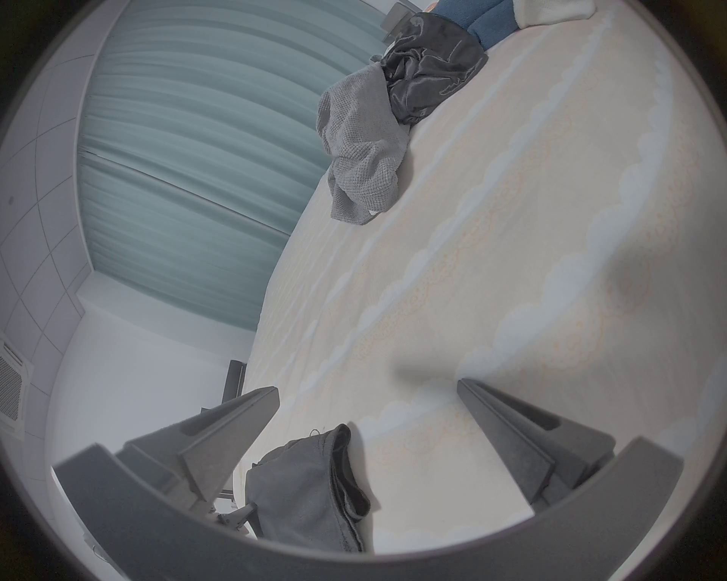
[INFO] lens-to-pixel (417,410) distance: 9.4 centimetres
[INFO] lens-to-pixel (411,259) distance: 14.0 centimetres
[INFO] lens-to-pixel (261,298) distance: 202.2 centimetres
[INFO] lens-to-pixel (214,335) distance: 207.3 centimetres
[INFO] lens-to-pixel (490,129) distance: 10.5 centimetres
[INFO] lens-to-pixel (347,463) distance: 11.4 centimetres
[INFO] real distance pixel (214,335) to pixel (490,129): 286.8 centimetres
